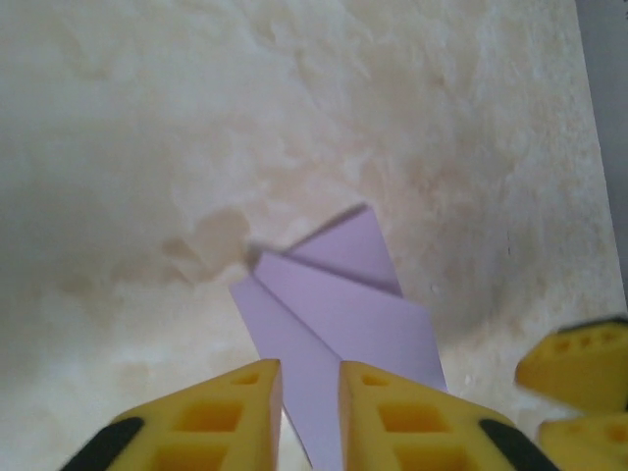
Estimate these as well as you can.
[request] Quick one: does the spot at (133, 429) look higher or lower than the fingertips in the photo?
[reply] The spot at (133, 429) is lower in the photo.
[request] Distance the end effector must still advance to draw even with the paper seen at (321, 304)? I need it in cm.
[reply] Roughly 9.0 centimeters ahead of the tips.
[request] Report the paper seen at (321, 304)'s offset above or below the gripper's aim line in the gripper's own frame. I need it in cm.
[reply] Go 4.3 centimeters down.
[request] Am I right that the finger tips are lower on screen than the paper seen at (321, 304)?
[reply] Yes.
